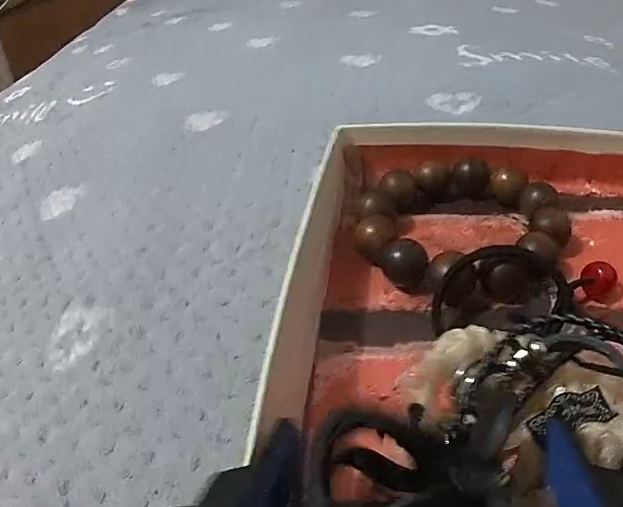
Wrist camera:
How far are the surface at (x=153, y=185) and the surface at (x=274, y=150) from each other? They're about 8.2 cm apart.
How far are the surface at (x=494, y=116) and the surface at (x=72, y=445) from each other? They're about 31.0 cm apart.
How far are the surface at (x=429, y=170) and the surface at (x=316, y=297) from each other? They're about 9.1 cm apart.
Please report the distance between the lens and the surface at (x=349, y=393). The depth is 16.3 cm.
depth check: the surface at (x=72, y=445) beyond the surface at (x=274, y=150)? No
